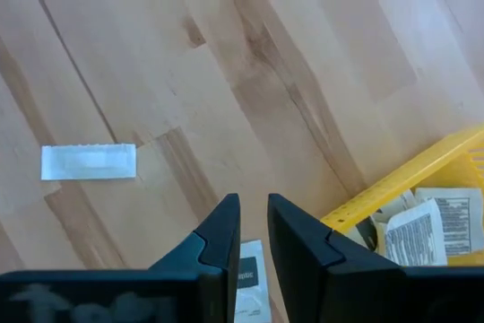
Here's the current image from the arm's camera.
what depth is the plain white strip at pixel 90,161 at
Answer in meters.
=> 0.194 meters
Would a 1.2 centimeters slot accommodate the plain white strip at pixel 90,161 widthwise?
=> no
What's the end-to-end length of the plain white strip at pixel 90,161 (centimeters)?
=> 6.1 centimeters
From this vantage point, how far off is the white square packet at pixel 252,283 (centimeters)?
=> 20.1 centimeters
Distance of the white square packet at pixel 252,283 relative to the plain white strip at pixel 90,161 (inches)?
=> 5.4 inches
